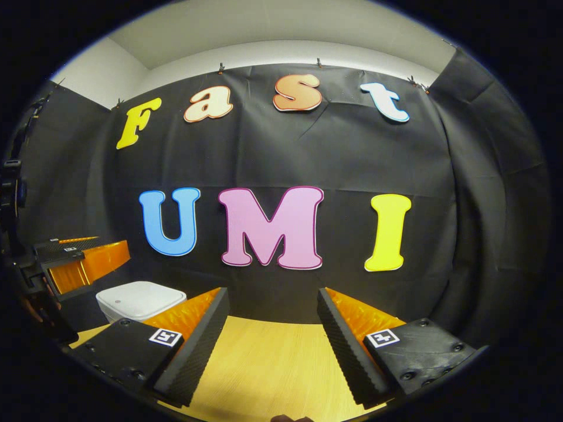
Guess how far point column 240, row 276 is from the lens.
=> 62.7 centimetres.
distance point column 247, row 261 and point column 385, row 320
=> 57.5 centimetres.
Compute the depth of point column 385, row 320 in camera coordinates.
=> 8.1 centimetres.
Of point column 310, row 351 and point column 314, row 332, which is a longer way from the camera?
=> Point column 314, row 332.
